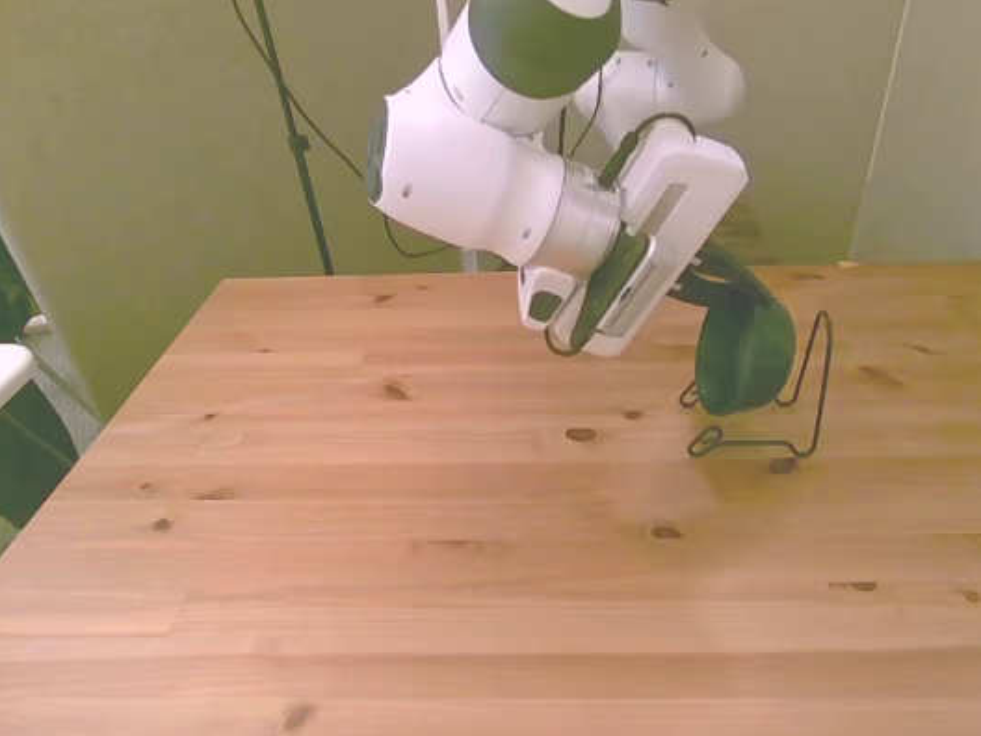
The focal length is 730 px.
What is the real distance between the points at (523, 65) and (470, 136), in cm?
5.9
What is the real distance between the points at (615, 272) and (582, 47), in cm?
17.8
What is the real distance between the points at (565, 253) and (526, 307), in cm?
7.2
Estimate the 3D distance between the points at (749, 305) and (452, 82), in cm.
29.7
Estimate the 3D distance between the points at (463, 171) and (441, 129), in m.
0.031
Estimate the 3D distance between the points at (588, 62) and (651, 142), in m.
0.077
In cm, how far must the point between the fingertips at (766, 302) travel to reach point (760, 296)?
2.3
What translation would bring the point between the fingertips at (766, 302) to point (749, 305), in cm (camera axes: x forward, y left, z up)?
-1.4, 1.8, -0.4
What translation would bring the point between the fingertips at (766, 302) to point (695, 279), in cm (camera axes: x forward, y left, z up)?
-3.7, 6.8, 1.7
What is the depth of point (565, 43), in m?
0.449
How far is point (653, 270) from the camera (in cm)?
56.8
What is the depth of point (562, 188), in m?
0.513
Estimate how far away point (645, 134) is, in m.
0.508
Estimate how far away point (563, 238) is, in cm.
51.2
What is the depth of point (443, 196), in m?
0.481
